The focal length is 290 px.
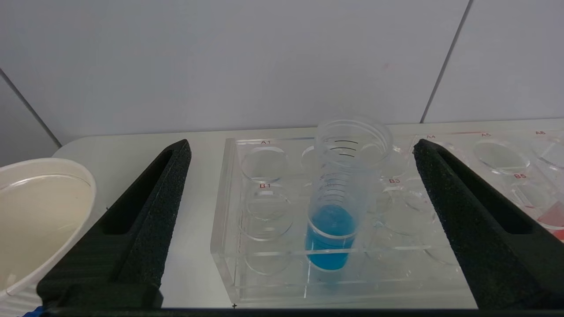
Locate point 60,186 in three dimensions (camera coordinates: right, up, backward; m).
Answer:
(-0.126, -0.018, -0.163)

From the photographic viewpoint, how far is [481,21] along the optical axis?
9.42 inches

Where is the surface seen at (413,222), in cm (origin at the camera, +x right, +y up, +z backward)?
(10.4, -5.1, -21.9)

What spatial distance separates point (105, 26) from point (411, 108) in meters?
0.30

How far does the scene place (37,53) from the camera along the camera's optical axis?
252 mm

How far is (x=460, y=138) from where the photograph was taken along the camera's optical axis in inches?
10.96

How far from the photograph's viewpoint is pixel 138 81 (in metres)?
0.28

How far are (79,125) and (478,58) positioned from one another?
1.360 feet

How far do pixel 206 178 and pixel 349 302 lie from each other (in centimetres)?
17.0

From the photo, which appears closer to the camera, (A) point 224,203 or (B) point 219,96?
(A) point 224,203

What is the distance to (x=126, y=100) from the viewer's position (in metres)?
0.29

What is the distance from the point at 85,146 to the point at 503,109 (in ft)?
1.52

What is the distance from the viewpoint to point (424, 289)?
0.661ft

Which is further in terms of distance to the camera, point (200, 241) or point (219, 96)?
point (219, 96)

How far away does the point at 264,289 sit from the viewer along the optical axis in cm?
20.4

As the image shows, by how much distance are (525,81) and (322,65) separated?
208 millimetres

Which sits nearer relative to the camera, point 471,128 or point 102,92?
point 102,92

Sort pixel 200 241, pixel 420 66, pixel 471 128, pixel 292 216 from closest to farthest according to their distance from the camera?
pixel 292 216
pixel 200 241
pixel 420 66
pixel 471 128

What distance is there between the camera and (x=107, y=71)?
26.7cm

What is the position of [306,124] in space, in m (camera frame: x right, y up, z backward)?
(0.030, 0.035, -0.320)

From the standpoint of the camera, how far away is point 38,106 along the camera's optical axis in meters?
0.29

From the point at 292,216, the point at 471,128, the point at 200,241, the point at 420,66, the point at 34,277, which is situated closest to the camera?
the point at 34,277

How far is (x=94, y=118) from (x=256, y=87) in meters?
0.18
